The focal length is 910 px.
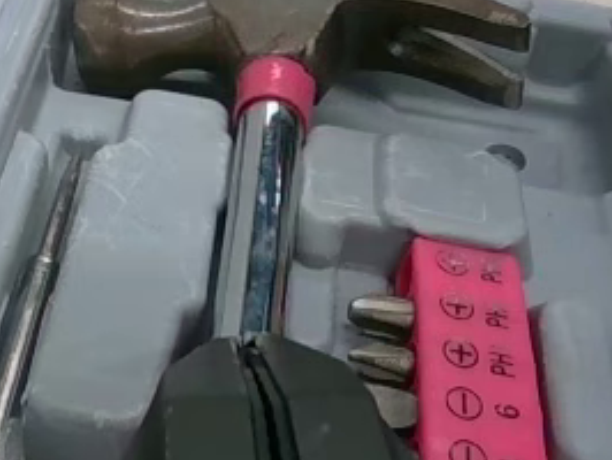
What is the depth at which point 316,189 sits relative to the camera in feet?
0.426

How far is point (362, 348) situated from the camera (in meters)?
0.122

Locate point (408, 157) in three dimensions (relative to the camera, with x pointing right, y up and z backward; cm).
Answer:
(1.5, 1.1, -13.9)

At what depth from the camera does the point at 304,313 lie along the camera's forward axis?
0.416 ft

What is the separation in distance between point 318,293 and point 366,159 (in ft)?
0.075

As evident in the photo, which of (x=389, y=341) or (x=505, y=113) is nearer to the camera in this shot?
(x=389, y=341)

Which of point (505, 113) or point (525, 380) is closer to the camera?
point (525, 380)

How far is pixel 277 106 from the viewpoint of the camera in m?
0.140

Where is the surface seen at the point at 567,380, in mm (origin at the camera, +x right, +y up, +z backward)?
(33, -20, -120)

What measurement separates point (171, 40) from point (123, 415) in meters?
0.070

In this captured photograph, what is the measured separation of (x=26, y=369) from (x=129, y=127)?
0.043 metres

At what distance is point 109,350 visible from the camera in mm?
106

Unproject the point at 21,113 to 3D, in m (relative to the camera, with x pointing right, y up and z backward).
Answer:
(-0.042, 0.017, -0.130)

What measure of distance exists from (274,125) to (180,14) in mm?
28

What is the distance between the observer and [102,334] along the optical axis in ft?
0.351

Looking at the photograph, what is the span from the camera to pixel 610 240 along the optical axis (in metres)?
0.149

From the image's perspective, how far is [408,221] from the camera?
5.18 inches

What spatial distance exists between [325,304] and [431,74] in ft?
0.184

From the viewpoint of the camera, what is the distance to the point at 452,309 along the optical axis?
12.4 cm
